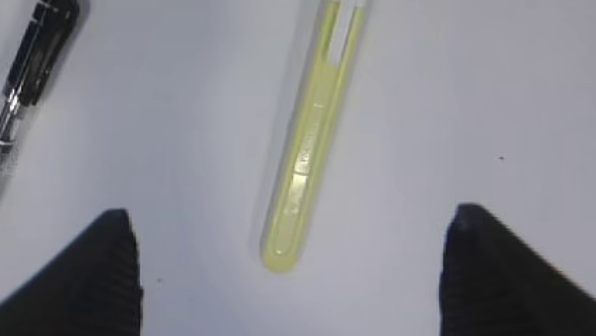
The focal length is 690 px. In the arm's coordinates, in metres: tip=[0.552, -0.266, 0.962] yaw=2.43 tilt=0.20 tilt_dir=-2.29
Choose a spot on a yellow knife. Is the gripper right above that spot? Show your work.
Yellow knife: at (317, 115)
Spot straight below the gripper: (277, 50)
Gap right in the picture: about 0.016 m
Gap up in the picture: about -0.025 m
Picture right, in the arm's axes = (cos(yaw), sin(yaw)) = (cos(2.43), sin(2.43)) = (-0.757, 0.653)
Picture up, in the arm's axes = (-sin(yaw), cos(yaw)) = (-0.653, -0.757)
Move = gap right * picture right + gap up * picture up = 0.016 * (-0.757, 0.653) + (-0.025) * (-0.653, -0.757) = (0.004, 0.029) m
Target = tip + move = (0.552, -0.266) + (0.004, 0.029) = (0.556, -0.237) m
Distance to move = sqrt(0.004^2 + 0.029^2) = 0.029 m
Lined up (within 0.02 m)? 0.029 >= 0.02, so no
